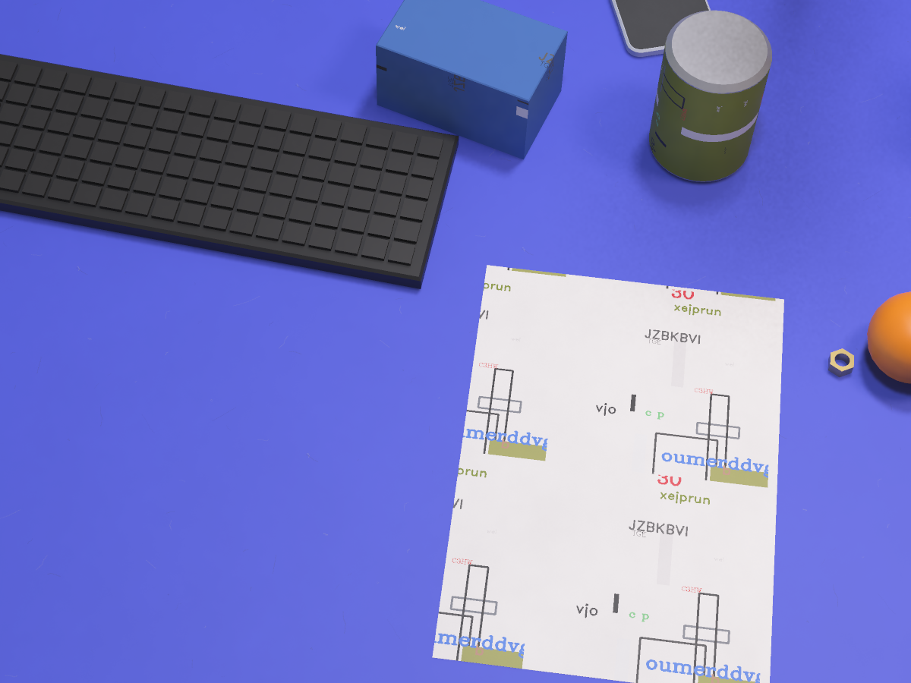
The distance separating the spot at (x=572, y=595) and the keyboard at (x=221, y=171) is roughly 0.40 meters.
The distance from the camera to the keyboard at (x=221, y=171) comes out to 1.33 meters.
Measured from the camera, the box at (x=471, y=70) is 1.32 meters away.
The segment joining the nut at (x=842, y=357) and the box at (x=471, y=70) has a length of 0.33 meters.
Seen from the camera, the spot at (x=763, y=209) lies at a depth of 1.34 meters.
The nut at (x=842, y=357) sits 1.28 meters from the camera.
